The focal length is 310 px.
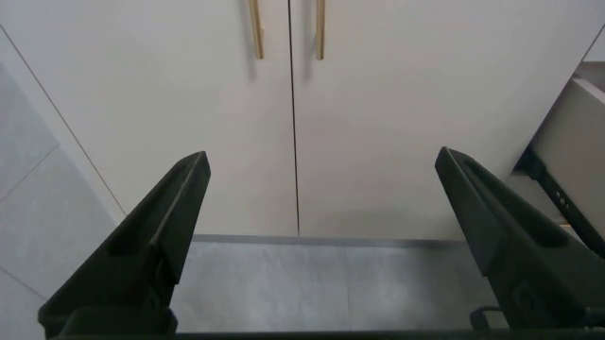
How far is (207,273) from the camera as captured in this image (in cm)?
83.6

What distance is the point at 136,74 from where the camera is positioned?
0.451 m

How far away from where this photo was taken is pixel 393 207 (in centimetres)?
67.2

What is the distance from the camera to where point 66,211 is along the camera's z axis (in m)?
0.582

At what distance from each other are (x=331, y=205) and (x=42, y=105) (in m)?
0.551

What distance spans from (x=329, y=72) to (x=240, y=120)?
0.545 feet

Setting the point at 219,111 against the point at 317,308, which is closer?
the point at 219,111

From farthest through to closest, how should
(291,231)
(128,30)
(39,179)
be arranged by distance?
(291,231) > (39,179) > (128,30)

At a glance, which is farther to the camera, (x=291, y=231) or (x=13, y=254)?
(x=291, y=231)

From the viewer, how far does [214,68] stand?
44.3 centimetres

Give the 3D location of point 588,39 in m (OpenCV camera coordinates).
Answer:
(0.383, -0.178, 0.406)

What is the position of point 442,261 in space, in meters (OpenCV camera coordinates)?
(0.383, 0.243, 0.832)

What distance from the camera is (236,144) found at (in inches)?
21.47

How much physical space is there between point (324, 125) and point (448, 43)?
0.697ft

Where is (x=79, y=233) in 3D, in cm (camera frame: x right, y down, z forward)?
(-45.7, 12.6, 61.8)

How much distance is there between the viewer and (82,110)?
0.498 meters

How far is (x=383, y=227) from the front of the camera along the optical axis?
72.7 centimetres

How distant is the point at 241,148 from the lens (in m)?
0.554

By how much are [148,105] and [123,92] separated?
4.0cm

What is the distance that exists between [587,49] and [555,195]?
8.89 inches

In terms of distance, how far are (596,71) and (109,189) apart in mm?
886

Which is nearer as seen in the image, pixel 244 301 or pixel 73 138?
pixel 73 138

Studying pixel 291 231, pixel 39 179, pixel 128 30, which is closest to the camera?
pixel 128 30
